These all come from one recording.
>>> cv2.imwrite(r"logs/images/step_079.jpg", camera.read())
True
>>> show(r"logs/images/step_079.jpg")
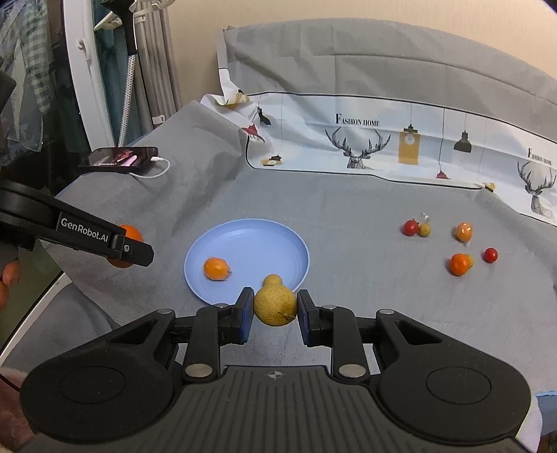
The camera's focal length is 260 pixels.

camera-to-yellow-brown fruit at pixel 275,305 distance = 13.0 cm
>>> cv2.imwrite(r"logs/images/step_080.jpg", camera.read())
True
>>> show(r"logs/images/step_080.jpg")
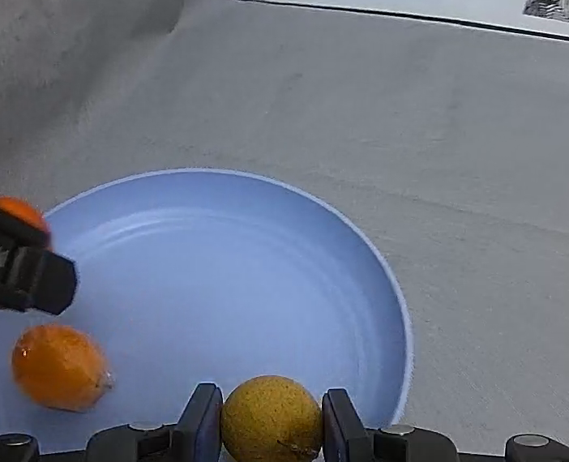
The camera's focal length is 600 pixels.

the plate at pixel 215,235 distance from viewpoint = 30.1 cm
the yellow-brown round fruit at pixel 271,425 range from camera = 12.7 cm
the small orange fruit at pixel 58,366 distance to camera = 22.7 cm
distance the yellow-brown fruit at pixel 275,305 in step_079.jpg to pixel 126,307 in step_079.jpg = 28.8 cm
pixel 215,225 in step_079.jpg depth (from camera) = 50.3 cm
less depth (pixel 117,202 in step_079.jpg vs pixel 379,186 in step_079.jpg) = pixel 117,202 in step_079.jpg
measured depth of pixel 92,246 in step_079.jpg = 11.7 cm
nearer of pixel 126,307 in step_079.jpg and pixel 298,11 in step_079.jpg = pixel 126,307 in step_079.jpg
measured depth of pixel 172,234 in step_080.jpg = 30.1 cm
